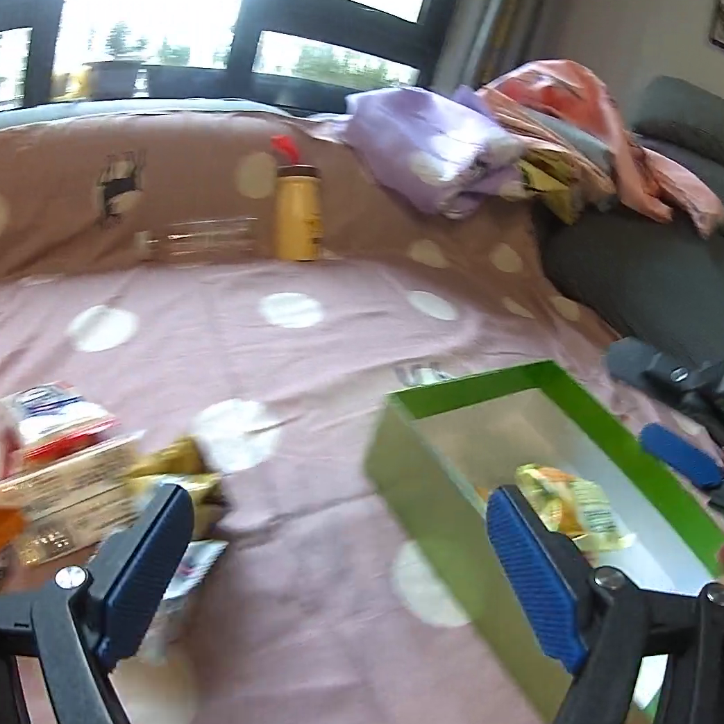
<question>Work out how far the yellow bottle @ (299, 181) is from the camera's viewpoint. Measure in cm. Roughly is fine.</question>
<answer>54 centimetres.</answer>
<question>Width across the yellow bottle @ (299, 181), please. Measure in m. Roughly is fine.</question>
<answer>0.06 metres.</answer>
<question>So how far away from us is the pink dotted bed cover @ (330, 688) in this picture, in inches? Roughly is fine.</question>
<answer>7 inches.</answer>
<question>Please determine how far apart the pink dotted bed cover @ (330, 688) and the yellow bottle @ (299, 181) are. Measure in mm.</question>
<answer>567 millimetres.</answer>
